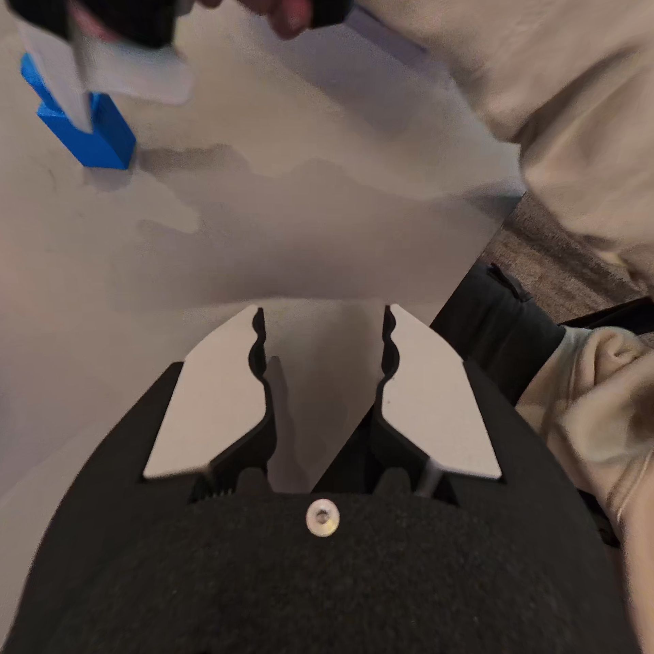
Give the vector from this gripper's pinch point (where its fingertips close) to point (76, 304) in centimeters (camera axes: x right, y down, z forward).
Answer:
(-15.7, -0.5, 3.0)

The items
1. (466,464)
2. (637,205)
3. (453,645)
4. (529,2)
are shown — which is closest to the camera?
(453,645)

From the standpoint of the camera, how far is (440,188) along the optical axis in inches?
8.87

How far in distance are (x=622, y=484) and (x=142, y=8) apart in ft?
1.229

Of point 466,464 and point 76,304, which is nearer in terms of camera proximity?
point 466,464

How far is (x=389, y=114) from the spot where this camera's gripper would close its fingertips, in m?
0.213

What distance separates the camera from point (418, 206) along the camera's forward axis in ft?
0.715

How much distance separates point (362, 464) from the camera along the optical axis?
0.538 feet

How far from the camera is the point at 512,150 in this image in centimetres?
24.4

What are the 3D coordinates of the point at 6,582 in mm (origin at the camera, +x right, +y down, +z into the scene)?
(-155, 124, 133)

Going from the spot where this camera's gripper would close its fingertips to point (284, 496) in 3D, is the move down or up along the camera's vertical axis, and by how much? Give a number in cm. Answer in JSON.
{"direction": "down", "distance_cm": 4.1}

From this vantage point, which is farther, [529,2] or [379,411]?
[529,2]

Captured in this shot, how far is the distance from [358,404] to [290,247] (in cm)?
11.8

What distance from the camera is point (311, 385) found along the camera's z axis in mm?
172

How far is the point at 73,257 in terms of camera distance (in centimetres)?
18.2

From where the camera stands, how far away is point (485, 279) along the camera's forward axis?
36.7cm

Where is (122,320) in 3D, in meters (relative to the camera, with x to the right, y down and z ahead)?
(-0.129, -0.004, 0.173)

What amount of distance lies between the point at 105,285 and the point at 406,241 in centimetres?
21.0

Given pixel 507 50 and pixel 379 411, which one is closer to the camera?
pixel 379 411

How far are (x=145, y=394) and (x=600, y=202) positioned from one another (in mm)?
250

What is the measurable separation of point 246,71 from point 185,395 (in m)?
0.300

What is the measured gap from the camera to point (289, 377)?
0.565 feet

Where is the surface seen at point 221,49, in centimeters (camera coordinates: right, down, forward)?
(-9.6, -25.2, 24.9)

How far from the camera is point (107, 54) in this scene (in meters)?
0.118

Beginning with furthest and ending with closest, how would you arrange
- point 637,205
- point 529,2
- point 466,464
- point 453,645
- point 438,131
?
point 438,131
point 637,205
point 529,2
point 466,464
point 453,645

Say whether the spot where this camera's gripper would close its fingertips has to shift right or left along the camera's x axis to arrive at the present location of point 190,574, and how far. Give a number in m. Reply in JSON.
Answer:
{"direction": "left", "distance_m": 0.020}

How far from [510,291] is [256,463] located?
44.6 cm
